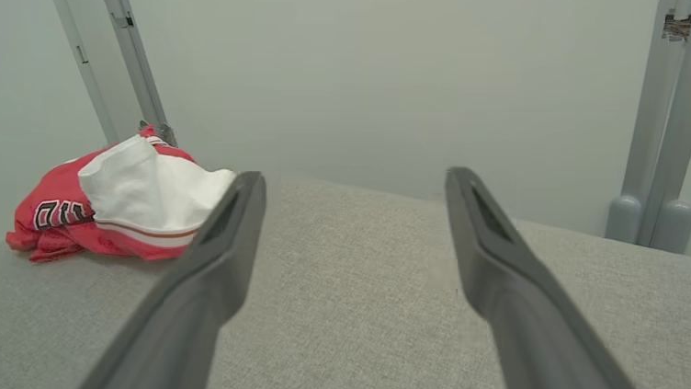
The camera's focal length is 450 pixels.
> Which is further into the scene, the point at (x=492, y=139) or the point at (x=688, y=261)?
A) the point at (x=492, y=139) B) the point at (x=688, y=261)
A) the point at (x=492, y=139)
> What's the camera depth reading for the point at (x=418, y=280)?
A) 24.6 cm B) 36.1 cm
B) 36.1 cm
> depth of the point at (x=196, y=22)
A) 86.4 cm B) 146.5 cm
A) 86.4 cm
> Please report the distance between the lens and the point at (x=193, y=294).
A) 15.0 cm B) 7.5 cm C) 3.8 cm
B) 7.5 cm
